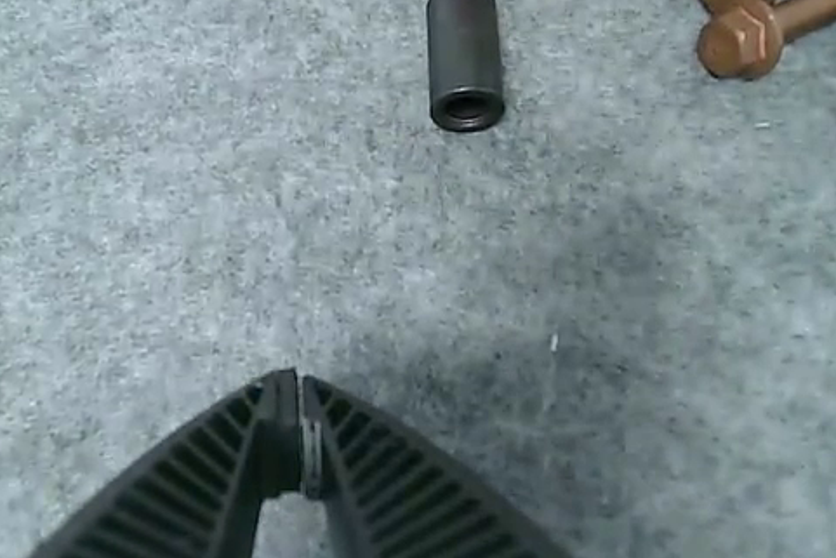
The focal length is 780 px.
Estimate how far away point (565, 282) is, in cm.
18.0
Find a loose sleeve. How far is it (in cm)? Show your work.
Position in the image: (466, 54)
Opposite edges: (428, 58), (501, 54)
Apparent size = √((501 - 428)² + (58 - 54)²) = 73 px
Physical size ≈ 1.8 cm
Distance = focal length · physical size / apparent size = 780 · 1.8 / 73 = 19.2 cm
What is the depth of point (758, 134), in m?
0.19
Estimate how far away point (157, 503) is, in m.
0.10
